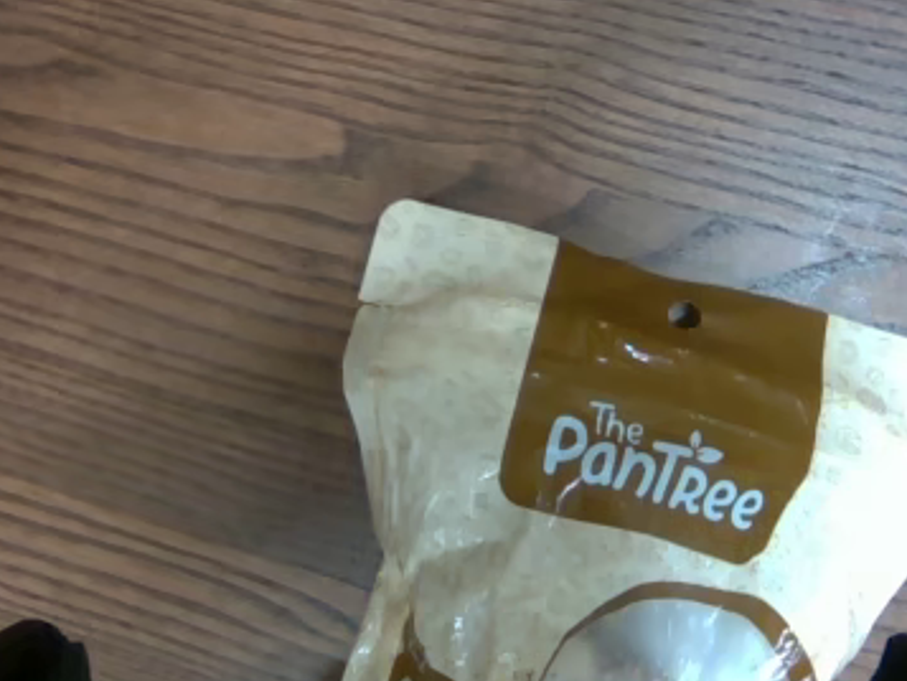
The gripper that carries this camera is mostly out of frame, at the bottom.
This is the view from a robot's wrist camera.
Query: For the packet @ (671, 451), what's the left/right correction for the gripper? Use metres.
Result: 0.046 m right
Query: What is the remaining forward travel for the fingers to reach the packet @ (671, 451)? Use metres.
Result: 0.088 m
